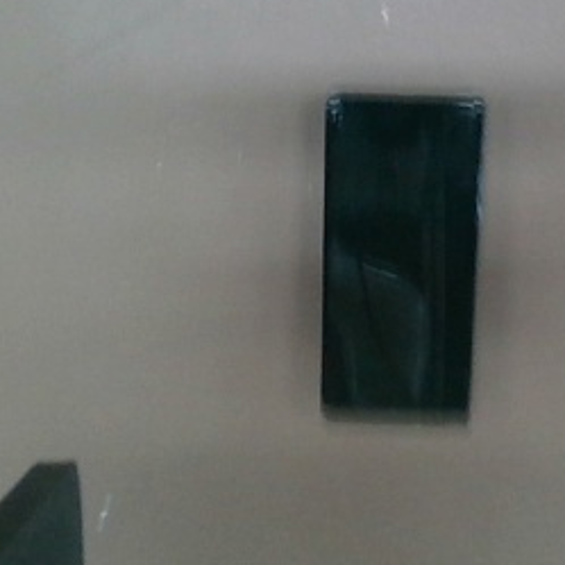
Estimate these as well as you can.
Would a ruler show the phone at pixel column 400, row 255 as wider than 4.6 in? no
Before I go further, how long is the phone at pixel column 400, row 255 (inches)? It measures roughly 6.0 in.
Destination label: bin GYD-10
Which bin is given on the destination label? The destination label gives bin GYD-10.
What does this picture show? A dark, glossy, rectangular object resembling a phone is on a plain greyish-beige surface, with part of a dark gripper finger at the lower left.
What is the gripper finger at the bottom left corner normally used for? Gripping and holding things
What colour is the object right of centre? Black, with a slight greenish tint
